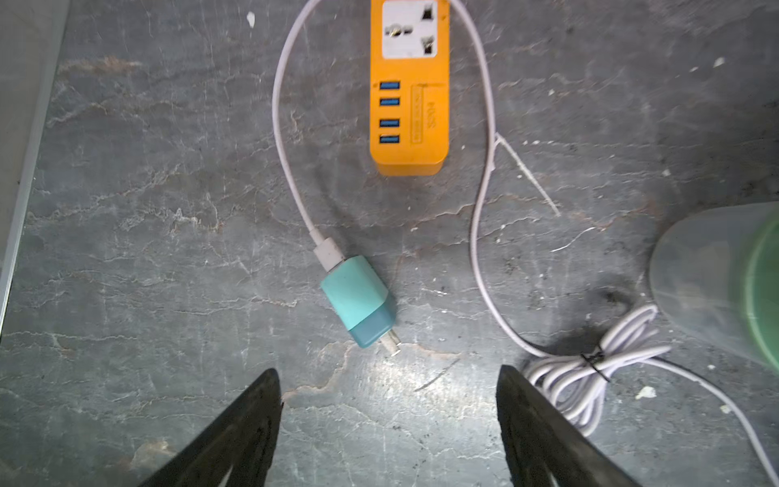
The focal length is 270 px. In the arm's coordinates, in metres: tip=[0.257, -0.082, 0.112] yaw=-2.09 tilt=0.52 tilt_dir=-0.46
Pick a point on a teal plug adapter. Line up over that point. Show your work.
Teal plug adapter: pixel (358, 303)
Spot straight below the gripper: (392, 330)
Error right in the picture ≈ -0.020 m
Error up in the picture ≈ 0.015 m
Picture right, in the arm's axes = (cos(yaw), sin(yaw)) = (cos(-2.09), sin(-2.09)) = (-0.496, -0.868)
Picture up, in the arm's axes = (-sin(yaw), cos(yaw)) = (0.868, -0.496)
Move = error right × picture right + error up × picture up = -0.020 × (-0.496, -0.868) + 0.015 × (0.868, -0.496) = (0.023, 0.010) m
Goal = tip + move = (0.257, -0.082) + (0.023, 0.010) = (0.280, -0.072) m
Length of the move = √(0.023² + 0.010²) = 0.025 m
Lined up before moving (within 0.02 m)? 0.025 ≥ 0.02, so no
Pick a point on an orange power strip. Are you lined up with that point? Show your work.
Orange power strip: pixel (409, 85)
Spot straight below the gripper: (392, 330)
Error right in the picture ≈ 0.011 m
Error up in the picture ≈ 0.140 m
Picture right, in the arm's axes = (cos(yaw), sin(yaw)) = (cos(-2.09), sin(-2.09)) = (-0.496, -0.868)
Picture up, in the arm's axes = (-sin(yaw), cos(yaw)) = (0.868, -0.496)
Move = error right × picture right + error up × picture up = 0.011 × (-0.496, -0.868) + 0.140 × (0.868, -0.496) = (0.116, -0.079) m
Goal = tip + move = (0.257, -0.082) + (0.116, -0.079) = (0.373, -0.161) m
Length of the move = √(0.116² + (-0.079)²) = 0.140 m
Lined up (within 0.02 m)? 0.140 ≥ 0.02, so no
